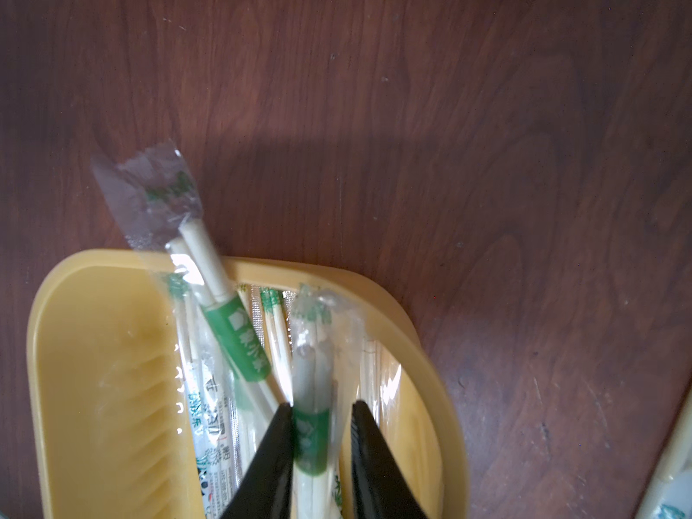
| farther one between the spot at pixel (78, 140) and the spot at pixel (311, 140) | the spot at pixel (78, 140) |
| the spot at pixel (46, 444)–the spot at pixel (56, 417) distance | 0.4 inches |
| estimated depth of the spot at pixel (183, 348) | 5.3 inches |
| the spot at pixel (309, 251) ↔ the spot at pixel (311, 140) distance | 1.8 inches |
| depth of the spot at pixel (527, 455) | 5.0 inches |
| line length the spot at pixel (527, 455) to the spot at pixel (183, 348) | 6.2 inches |
